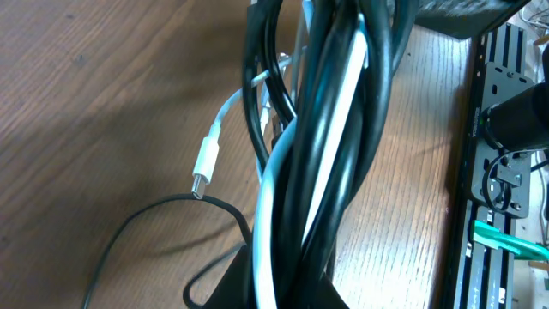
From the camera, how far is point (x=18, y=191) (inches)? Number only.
10.4

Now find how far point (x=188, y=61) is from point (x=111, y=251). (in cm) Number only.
22.5

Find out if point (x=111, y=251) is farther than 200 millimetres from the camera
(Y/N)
Y

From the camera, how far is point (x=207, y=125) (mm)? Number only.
315

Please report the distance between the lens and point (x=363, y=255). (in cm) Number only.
29.2

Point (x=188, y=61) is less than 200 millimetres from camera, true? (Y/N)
N

